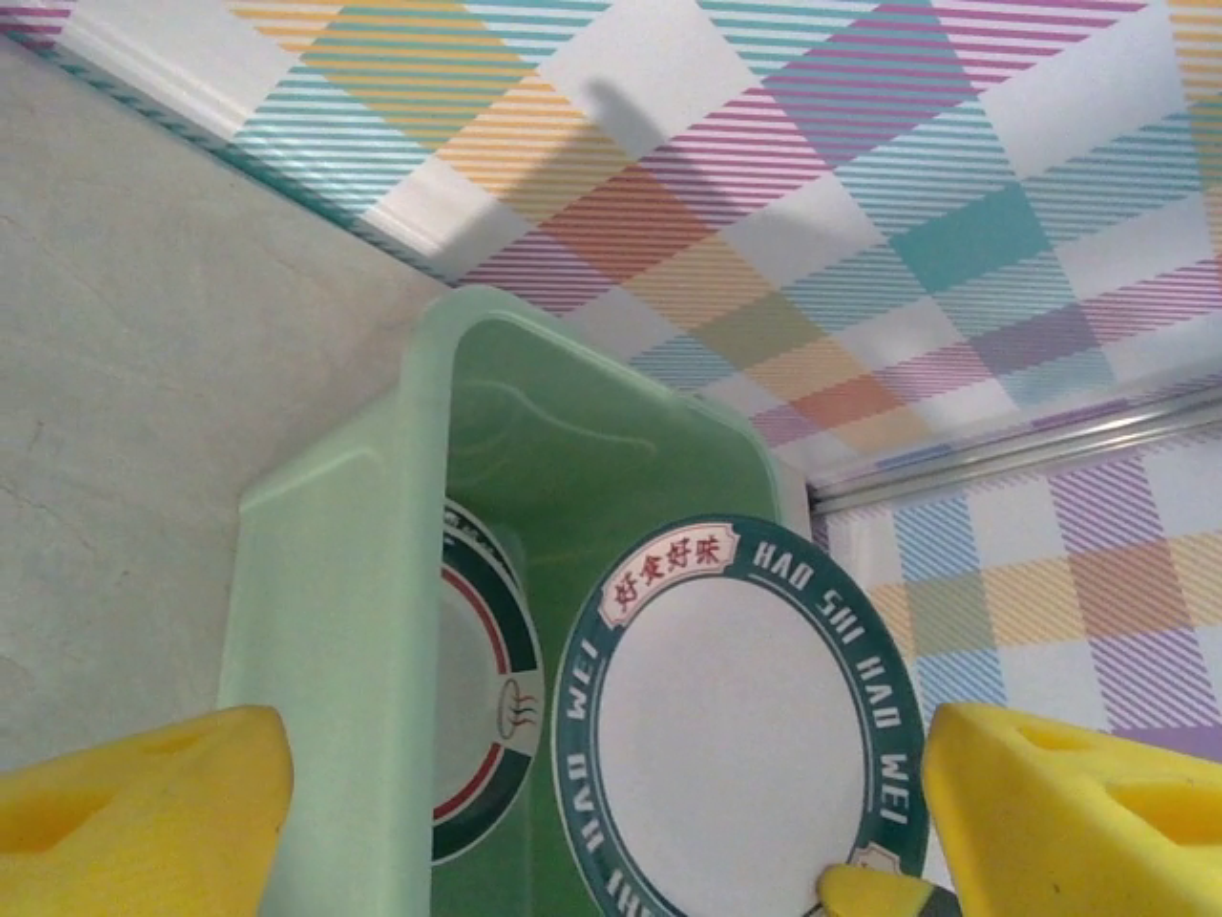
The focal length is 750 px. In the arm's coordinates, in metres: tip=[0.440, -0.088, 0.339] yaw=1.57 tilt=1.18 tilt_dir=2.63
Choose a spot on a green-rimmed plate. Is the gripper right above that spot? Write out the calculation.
Green-rimmed plate: at (736, 736)
Where the gripper would land: left of the image
Gap right in the image ≈ 0.203 m
Gap up in the image ≈ 0.028 m
Image right, in the arm's axes = (cos(yaw), sin(yaw)) = (cos(1.57), sin(1.57)) = (0.001, 1.000)
Image up, in the arm's axes = (-sin(yaw), cos(yaw)) = (-1.000, 0.001)
Move = gap right · image right + gap up · image up = 0.203 · (0.001, 1.000) + 0.028 · (-1.000, 0.001) = (-0.028, 0.203) m
Target = tip + move = (0.440, -0.088) + (-0.028, 0.203) = (0.412, 0.115) m
Length of the move = √((-0.028)² + 0.203²) = 0.205 m
Lined up (within 0.02 m)? 0.205 ≥ 0.02, so no
